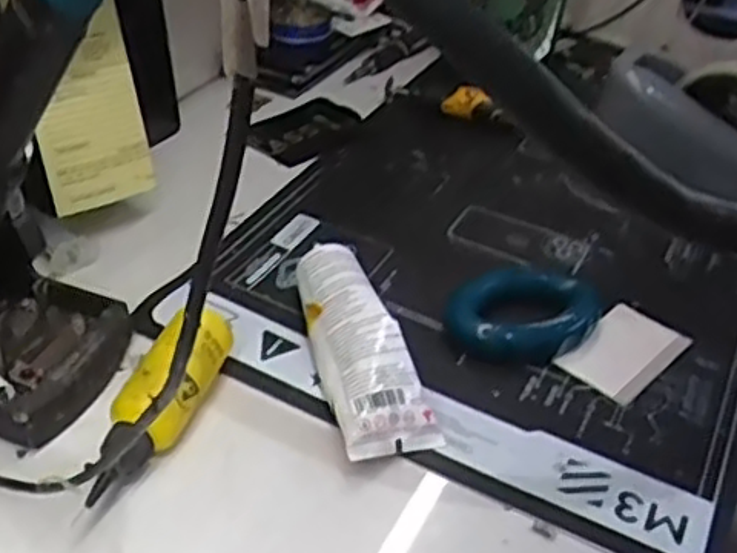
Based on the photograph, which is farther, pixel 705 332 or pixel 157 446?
pixel 705 332

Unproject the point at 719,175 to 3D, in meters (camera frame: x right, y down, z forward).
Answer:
(0.269, -0.077, 0.686)

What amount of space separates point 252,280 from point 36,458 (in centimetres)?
17.8

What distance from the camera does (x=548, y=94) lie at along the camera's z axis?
279 millimetres

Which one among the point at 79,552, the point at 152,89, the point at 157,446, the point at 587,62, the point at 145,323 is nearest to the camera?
the point at 79,552

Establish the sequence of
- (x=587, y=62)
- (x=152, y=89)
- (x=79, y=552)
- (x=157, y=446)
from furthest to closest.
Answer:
(x=587, y=62) → (x=152, y=89) → (x=157, y=446) → (x=79, y=552)

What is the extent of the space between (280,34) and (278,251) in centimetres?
27.0

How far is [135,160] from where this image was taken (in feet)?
1.891

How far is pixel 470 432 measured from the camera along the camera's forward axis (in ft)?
1.545

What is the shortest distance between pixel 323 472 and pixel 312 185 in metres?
0.266

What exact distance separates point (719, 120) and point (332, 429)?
377 mm

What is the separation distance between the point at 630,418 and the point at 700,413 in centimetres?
4.9

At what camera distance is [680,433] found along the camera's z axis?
0.494 m

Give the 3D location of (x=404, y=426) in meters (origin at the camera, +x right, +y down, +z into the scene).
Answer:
(0.019, 0.077, 0.452)

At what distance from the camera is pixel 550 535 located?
42.4cm

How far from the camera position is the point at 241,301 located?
1.757 ft

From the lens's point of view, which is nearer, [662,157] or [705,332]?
[705,332]

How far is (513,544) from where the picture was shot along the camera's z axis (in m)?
0.419

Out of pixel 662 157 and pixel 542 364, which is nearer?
pixel 542 364

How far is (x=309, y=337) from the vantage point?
50.5 cm

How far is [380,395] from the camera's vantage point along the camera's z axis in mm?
449

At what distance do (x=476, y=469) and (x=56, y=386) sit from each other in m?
0.217

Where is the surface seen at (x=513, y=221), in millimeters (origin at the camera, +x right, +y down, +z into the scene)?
(107, -40, 656)
